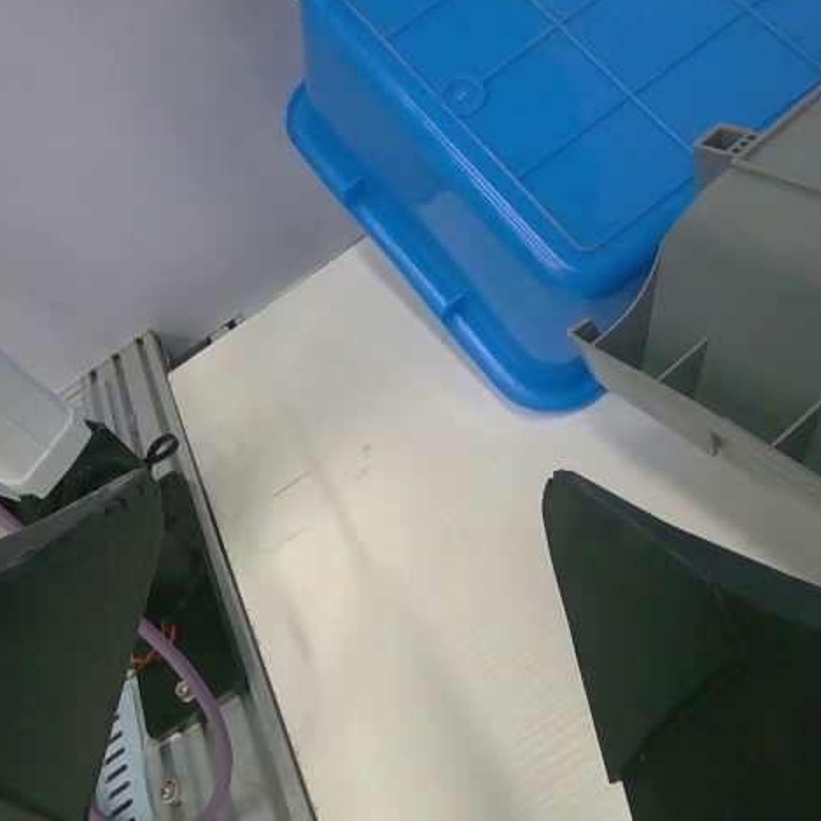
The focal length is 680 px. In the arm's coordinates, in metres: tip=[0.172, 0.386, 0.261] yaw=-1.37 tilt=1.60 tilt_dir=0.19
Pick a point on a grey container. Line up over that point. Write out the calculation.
Grey container: at (767, 338)
Going straight down, the gripper lands at: (578, 754)
Error right in the image ≈ 0.121 m
Error up in the image ≈ 0.109 m
Image right, in the arm's axes = (cos(yaw), sin(yaw)) = (cos(-1.37), sin(-1.37)) = (0.199, -0.980)
Image up, in the arm's axes = (-sin(yaw), cos(yaw)) = (0.980, 0.199)
Move = error right * image right + error up * image up = 0.121 * (0.199, -0.980) + 0.109 * (0.980, 0.199) = (0.131, -0.097) m
Target = tip + move = (0.172, 0.386) + (0.131, -0.097) = (0.303, 0.289) m
Distance to move = sqrt(0.131^2 + (-0.097)^2) = 0.163 m
Lined up to begin with (within 0.02 m)? 0.163 >= 0.02, so no
